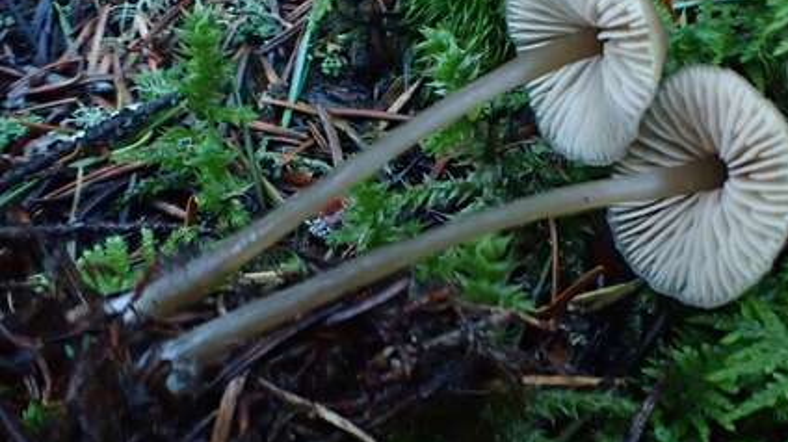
What's your best estimate of how long the mushroom stem at (420,247) is (inches)? Leave out the unit.
2.5

The second mushroom at (656,212) is how far from the camera (inches)? Leave out the unit.
7.4

